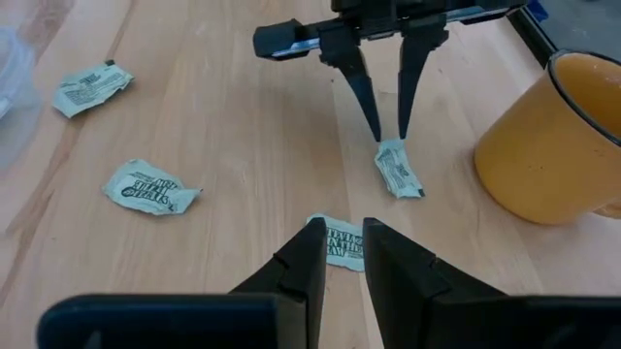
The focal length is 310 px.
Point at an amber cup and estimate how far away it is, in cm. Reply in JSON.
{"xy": [548, 149], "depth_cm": 20.8}
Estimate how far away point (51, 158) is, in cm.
19.5
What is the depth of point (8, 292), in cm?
15.3
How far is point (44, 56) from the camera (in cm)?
23.7
